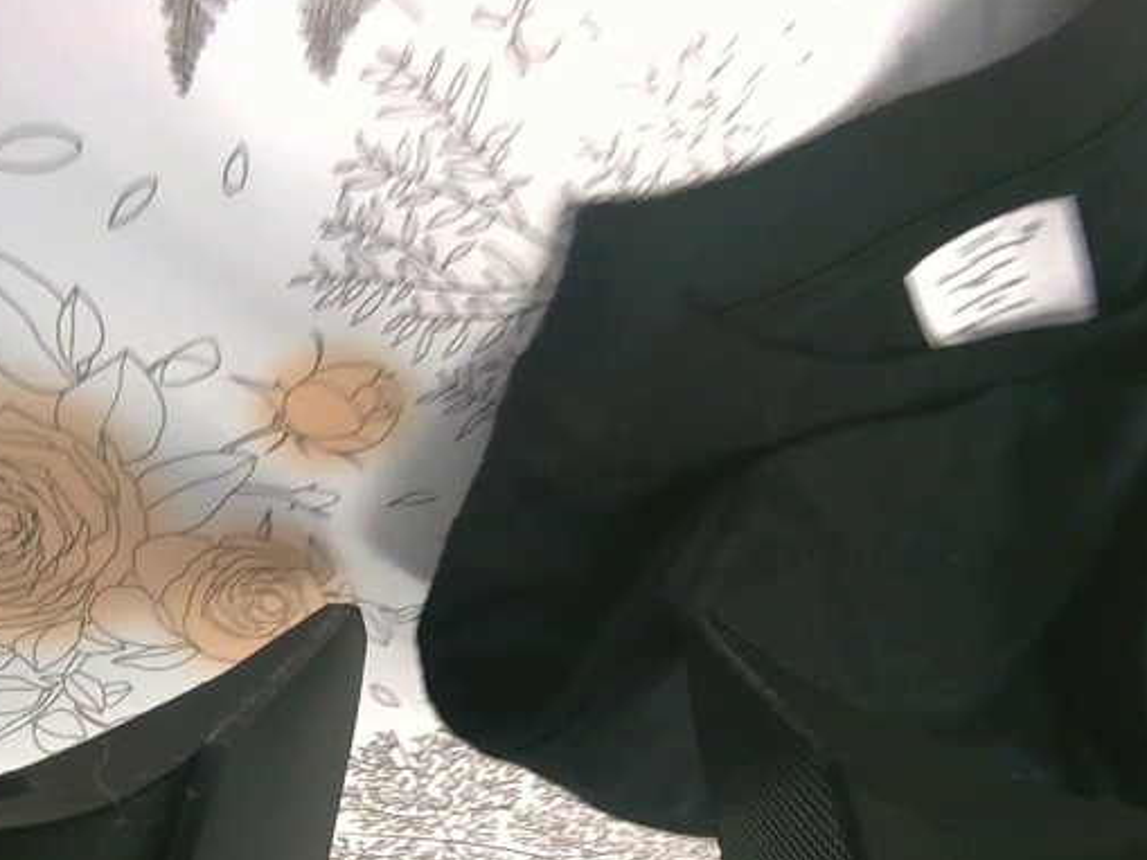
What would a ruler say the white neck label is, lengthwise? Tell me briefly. 1.4 inches end to end.
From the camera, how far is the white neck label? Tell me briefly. Approximately 6.5 inches.
